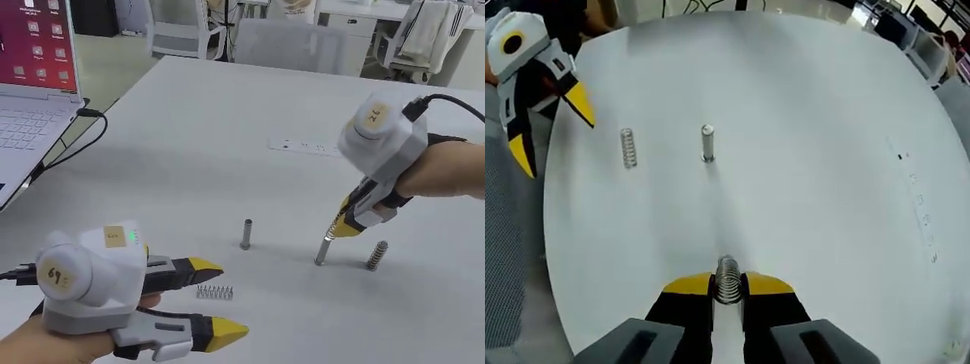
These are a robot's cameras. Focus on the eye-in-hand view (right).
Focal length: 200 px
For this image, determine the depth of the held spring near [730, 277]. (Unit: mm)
Depth: 115 mm.
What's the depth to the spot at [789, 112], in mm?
I'd estimate 274 mm.
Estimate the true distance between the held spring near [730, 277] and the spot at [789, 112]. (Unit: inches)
Just about 9.5 in.
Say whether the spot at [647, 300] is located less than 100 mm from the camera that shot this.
no
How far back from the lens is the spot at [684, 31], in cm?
34.2 cm.
